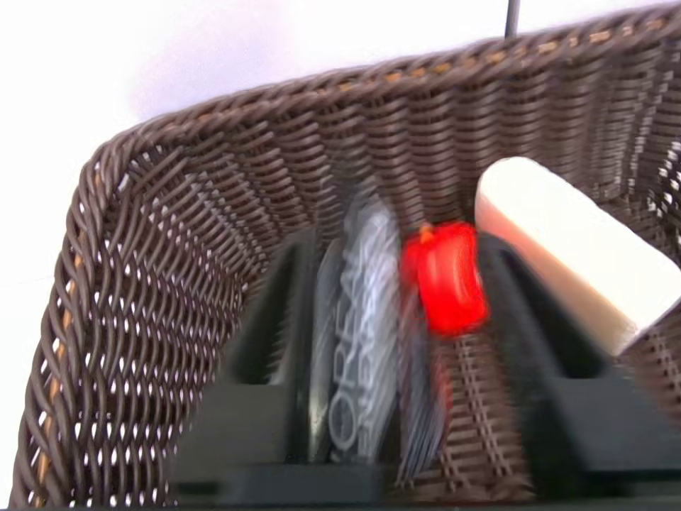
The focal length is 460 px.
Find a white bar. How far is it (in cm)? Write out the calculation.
Position in the image: (576, 249)
Edges: (493, 163), (655, 323)
Size in pixels = √((655 - 493)² + (323 - 163)²) = 228 px
True size ≈ 8.7 cm
Distance = focal length · true size / size in pixels = 460 · 8.7 / 228 = 17.6 cm
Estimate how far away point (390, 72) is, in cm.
18.9
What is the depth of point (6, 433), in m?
0.256
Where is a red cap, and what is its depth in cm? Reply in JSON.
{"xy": [445, 279], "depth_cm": 20.2}
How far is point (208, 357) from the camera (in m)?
0.212
